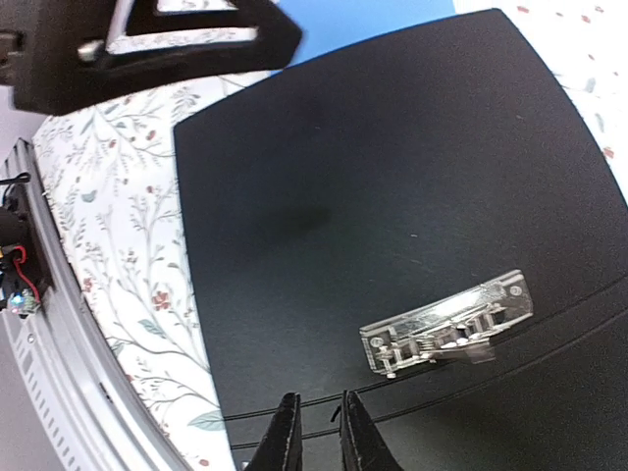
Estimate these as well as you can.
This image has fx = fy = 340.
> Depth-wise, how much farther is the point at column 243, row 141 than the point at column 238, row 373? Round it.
5 centimetres.
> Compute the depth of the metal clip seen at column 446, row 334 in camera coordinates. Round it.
17 centimetres.
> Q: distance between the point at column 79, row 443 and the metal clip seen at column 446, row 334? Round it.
31 centimetres.
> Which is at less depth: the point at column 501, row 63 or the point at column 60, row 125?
The point at column 501, row 63.
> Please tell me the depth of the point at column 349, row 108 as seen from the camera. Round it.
22 centimetres.
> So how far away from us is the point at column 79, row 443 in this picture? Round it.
20 centimetres.
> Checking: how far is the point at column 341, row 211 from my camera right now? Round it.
21 centimetres.
